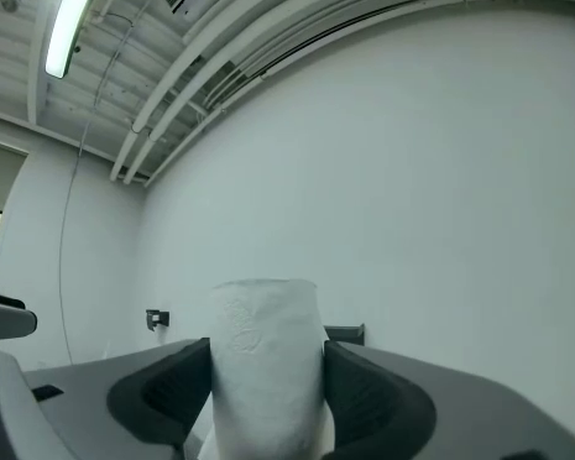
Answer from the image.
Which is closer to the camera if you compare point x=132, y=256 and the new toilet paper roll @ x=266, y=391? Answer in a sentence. Checking point x=132, y=256 against the new toilet paper roll @ x=266, y=391, the one with less depth is the new toilet paper roll @ x=266, y=391.
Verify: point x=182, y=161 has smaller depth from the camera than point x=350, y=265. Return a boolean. False
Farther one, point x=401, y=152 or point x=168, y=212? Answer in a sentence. Between point x=401, y=152 and point x=168, y=212, the one lying at greater depth is point x=168, y=212.
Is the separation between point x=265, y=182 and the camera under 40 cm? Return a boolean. False
